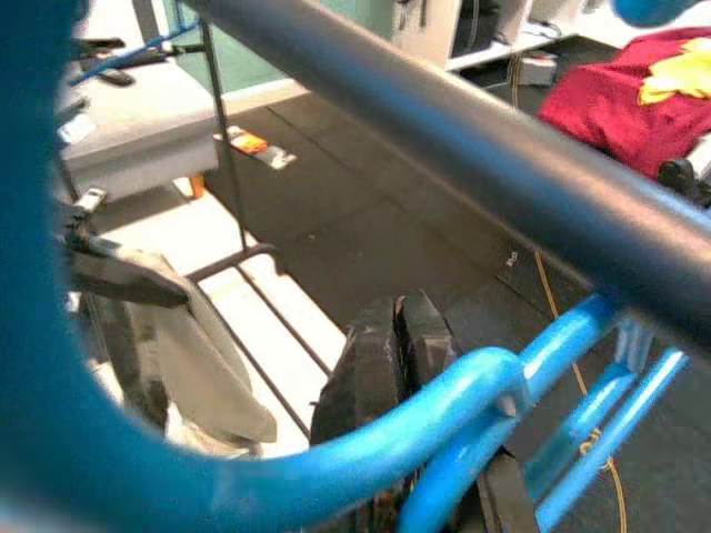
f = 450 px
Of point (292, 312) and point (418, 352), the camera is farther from point (292, 312).
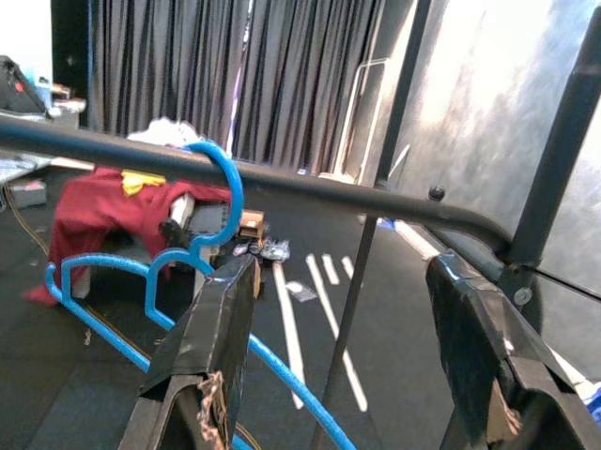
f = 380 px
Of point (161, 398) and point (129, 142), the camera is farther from point (129, 142).
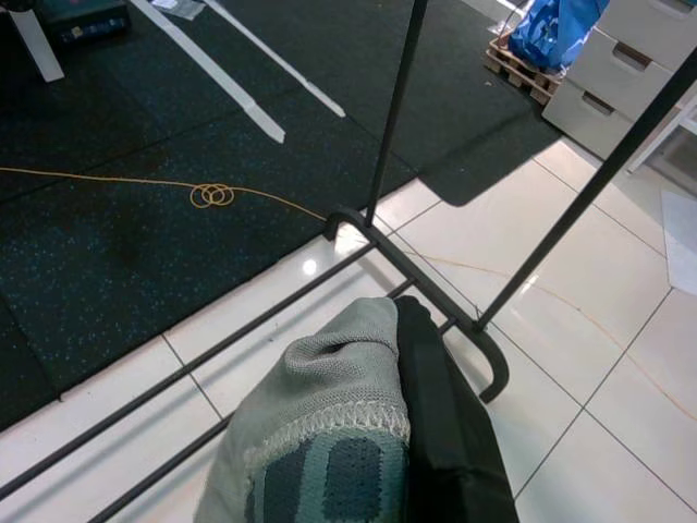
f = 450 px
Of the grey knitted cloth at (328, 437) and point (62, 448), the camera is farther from point (62, 448).
